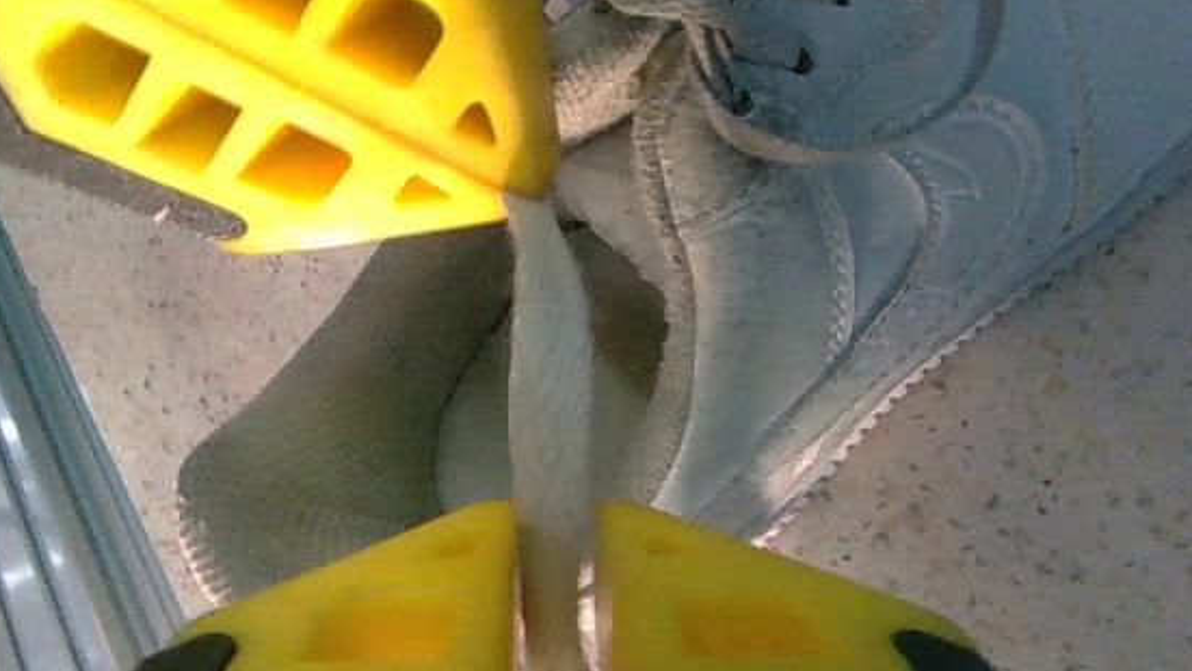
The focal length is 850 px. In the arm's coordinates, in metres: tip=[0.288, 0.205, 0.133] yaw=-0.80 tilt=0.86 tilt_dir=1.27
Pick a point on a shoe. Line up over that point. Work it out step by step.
Shoe: pixel (892, 63)
Where the gripper would land: (558, 544)
Offset right in the picture: about 0.036 m
Offset up in the picture: about 0.067 m
Picture right, in the arm's axes = (cos(yaw), sin(yaw)) = (cos(-0.80), sin(-0.80)) = (0.697, -0.717)
Picture up, in the arm's axes = (-sin(yaw), cos(yaw)) = (0.717, 0.697)
Move = offset right * picture right + offset up * picture up = 0.036 * (0.697, -0.717) + 0.067 * (0.717, 0.697) = (0.073, 0.021) m
Goal = tip + move = (0.288, 0.205) + (0.073, 0.021) = (0.361, 0.226) m
Distance to move = sqrt(0.073^2 + 0.021^2) = 0.076 m
Already lined up (within 0.02 m)? 0.076 >= 0.02, so no
